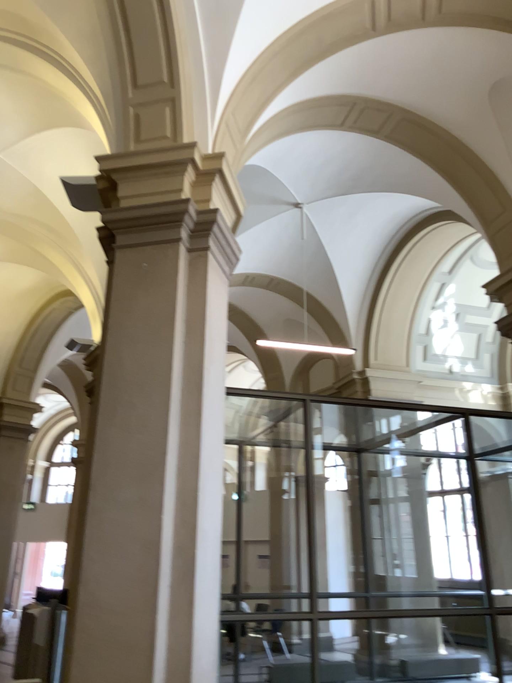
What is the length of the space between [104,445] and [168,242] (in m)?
1.62

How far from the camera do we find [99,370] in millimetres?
4211

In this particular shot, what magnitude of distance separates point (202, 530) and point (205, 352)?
4.24 ft

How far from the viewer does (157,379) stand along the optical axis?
4.02m

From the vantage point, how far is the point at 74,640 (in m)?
3.55

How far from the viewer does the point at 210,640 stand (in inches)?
144

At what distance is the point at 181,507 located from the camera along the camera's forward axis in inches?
150

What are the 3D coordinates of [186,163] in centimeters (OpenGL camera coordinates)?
(-58, 145, -462)

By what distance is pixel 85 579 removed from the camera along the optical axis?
11.9 feet

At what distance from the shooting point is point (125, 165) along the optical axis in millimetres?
4641

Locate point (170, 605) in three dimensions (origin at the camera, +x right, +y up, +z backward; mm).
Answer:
(-548, -1686, -3586)

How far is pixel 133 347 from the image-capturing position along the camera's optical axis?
4141 mm

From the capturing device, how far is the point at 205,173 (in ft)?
15.4

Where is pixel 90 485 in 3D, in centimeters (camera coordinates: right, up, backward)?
(-114, -99, -386)

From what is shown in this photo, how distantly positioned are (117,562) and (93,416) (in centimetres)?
103

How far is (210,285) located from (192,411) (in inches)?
42.9
